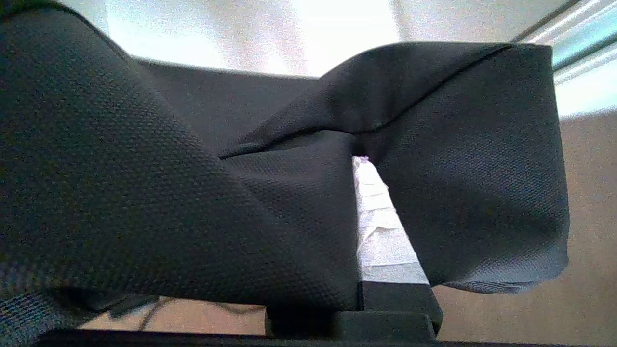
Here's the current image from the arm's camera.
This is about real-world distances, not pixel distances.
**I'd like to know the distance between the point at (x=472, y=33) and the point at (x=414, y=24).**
16.1 centimeters

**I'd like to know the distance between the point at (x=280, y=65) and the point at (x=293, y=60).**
3.7 centimeters

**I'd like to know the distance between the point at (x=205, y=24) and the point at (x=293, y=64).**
22.8 centimeters

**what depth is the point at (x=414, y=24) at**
78.4 centimeters

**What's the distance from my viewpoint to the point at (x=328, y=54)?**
80.8 centimeters

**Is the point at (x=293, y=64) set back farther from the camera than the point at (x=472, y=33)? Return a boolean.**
true

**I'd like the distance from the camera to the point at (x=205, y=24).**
74.3 centimeters

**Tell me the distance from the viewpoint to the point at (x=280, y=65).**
78.6 centimeters

